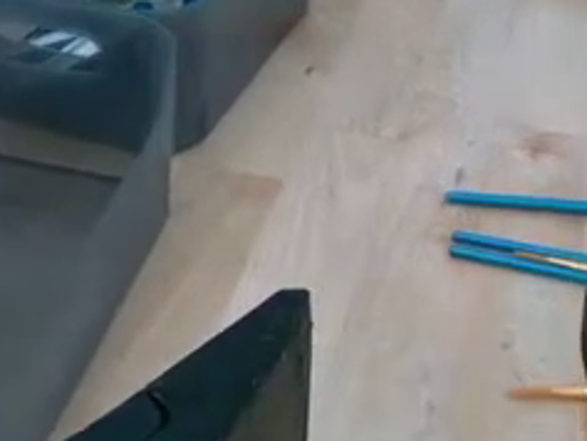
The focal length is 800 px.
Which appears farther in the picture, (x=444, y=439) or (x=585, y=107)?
(x=585, y=107)

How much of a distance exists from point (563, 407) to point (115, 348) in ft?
0.543

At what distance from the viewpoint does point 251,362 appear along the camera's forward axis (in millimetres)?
82

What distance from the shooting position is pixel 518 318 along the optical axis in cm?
31.7

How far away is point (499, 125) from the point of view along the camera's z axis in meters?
0.408

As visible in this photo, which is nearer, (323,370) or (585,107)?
(323,370)

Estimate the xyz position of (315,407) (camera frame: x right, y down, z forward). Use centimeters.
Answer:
(0.9, 6.6, 28.8)

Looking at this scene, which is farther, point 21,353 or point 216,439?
point 21,353

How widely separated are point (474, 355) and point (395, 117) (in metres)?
0.151

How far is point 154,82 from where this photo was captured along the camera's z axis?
0.339 metres

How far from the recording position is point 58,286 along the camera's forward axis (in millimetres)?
326

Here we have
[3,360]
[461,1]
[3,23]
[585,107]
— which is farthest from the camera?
[461,1]

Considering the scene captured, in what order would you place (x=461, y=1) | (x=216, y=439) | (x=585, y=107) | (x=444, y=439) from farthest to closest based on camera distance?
1. (x=461, y=1)
2. (x=585, y=107)
3. (x=444, y=439)
4. (x=216, y=439)

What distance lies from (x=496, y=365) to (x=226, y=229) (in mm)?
127

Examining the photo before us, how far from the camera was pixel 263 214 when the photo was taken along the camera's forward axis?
35.9 centimetres

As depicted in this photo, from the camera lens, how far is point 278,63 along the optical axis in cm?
44.5

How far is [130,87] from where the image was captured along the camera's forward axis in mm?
347

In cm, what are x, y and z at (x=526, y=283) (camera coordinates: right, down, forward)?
(9.8, 2.6, 33.0)

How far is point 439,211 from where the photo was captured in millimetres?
361

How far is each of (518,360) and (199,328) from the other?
12.2 cm

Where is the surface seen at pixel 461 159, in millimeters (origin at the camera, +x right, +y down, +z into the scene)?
(83, -30, 388)

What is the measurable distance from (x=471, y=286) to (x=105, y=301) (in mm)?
145

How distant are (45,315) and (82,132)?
3.75 inches
